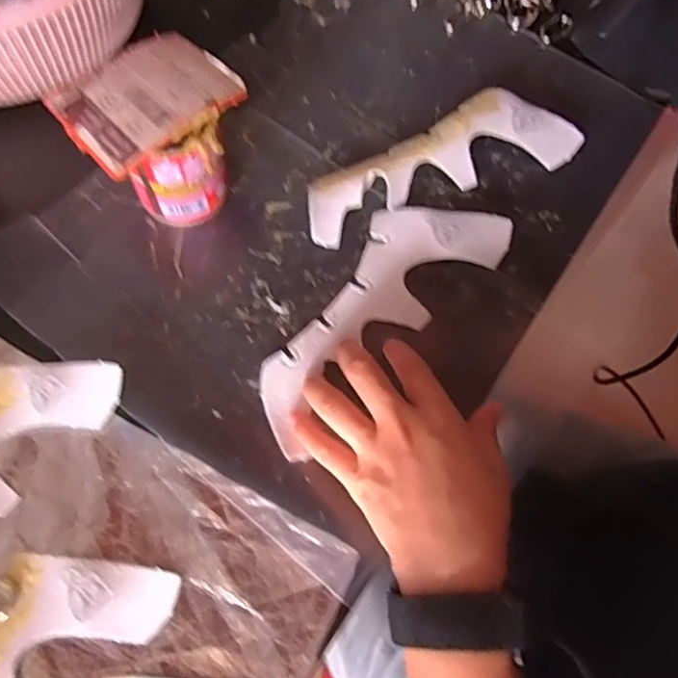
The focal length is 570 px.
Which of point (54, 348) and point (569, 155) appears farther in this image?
point (569, 155)

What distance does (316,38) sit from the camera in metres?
0.47

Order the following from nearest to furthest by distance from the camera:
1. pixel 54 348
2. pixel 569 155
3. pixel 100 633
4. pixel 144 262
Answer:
pixel 100 633, pixel 54 348, pixel 144 262, pixel 569 155

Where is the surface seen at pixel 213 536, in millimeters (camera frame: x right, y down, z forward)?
(-71, 111, 319)

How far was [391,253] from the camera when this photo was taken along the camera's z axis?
0.39 m

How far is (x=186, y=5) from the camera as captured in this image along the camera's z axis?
0.49m

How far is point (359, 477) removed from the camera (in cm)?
30.3

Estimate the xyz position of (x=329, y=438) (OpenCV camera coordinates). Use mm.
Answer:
(-5, 56, 320)

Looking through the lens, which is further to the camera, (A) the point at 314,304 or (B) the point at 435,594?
(A) the point at 314,304

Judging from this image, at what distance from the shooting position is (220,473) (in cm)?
32.8

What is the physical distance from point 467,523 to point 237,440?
0.14 m

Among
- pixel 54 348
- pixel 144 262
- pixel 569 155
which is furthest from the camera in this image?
pixel 569 155

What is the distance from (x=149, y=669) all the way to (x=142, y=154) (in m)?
0.28

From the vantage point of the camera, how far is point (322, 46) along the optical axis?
0.47 metres

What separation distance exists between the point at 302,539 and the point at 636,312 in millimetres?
1238

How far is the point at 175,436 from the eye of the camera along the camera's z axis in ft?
1.09

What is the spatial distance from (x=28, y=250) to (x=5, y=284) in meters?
0.03

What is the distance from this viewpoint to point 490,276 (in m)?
0.39

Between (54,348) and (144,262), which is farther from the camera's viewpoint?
(144,262)

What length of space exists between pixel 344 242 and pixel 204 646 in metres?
0.26

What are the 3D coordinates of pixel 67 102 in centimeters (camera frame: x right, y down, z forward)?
(-16.5, -14.3, 34.7)

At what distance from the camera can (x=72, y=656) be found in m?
0.29

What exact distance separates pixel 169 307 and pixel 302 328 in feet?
0.29
